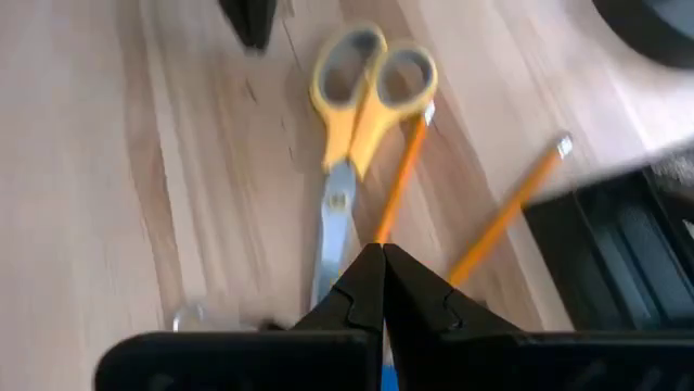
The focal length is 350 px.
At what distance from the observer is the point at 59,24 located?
18.9 centimetres

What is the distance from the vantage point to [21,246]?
15.4 cm

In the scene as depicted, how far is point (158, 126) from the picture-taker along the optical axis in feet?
0.599

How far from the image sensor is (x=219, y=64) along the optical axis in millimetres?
200

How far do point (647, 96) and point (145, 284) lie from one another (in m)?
0.345

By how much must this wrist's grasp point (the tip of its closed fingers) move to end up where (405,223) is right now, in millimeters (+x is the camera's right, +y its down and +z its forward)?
(17, -4, 81)

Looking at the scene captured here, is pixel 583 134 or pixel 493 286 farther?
pixel 583 134

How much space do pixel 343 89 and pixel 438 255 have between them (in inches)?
4.38

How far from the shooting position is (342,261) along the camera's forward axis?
0.586 feet

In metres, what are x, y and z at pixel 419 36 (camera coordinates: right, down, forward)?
(0.044, -0.107, 0.236)

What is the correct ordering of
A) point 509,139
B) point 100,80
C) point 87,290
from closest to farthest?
point 87,290
point 100,80
point 509,139

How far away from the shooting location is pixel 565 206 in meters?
0.197

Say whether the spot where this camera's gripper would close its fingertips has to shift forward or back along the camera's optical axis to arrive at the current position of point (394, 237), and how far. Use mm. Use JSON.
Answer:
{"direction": "forward", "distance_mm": 78}

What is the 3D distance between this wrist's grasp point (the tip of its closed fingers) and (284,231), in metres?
0.082

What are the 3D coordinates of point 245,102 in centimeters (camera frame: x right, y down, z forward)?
(-6.0, -5.2, 19.6)

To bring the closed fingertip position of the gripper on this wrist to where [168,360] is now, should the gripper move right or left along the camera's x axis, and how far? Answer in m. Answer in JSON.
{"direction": "left", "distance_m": 0.029}

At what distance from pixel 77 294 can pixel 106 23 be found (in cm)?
14.6

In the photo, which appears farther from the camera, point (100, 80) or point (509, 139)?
point (509, 139)

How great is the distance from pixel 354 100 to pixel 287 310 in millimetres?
116

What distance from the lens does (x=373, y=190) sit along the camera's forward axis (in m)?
0.193

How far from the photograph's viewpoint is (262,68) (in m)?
0.205

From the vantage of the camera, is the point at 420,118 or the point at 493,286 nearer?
the point at 493,286

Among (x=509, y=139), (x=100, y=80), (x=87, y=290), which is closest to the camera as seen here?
(x=87, y=290)

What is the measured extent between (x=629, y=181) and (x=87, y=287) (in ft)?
0.935

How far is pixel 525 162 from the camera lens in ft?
0.715

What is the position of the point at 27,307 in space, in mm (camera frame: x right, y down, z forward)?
(-137, 47, 147)
